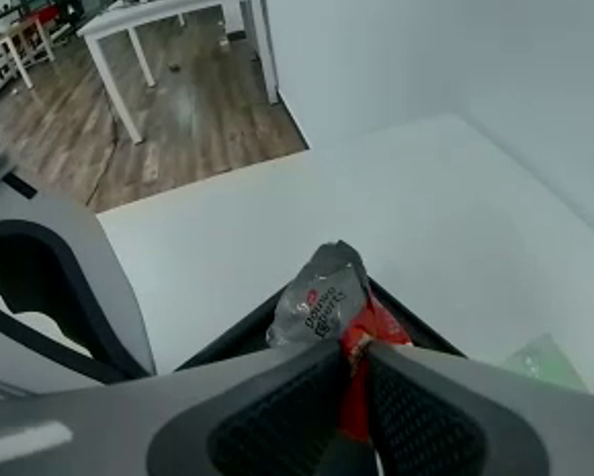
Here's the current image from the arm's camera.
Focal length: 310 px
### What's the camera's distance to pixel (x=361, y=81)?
About 25.4 inches.

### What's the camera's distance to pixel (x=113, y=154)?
About 76.6 inches.

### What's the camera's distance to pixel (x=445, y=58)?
About 13.6 inches.

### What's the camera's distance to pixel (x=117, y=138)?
About 81.5 inches.

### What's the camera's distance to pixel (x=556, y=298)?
About 7.7 inches.

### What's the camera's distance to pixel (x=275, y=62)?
About 67.9 inches.

